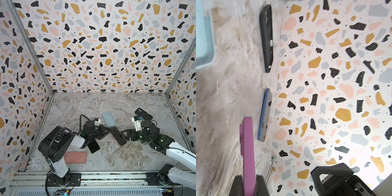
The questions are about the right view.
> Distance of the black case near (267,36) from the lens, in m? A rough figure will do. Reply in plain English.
Relative to the camera, the black case near (267,36) sits at a depth of 0.36 m.
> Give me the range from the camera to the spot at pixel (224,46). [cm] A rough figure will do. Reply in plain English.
The range from the camera to the spot at pixel (224,46) is 17 cm.
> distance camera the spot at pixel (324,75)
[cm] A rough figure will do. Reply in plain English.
Along the camera's viewing axis, the spot at pixel (324,75) is 71 cm out.
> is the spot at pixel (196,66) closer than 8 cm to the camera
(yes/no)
no
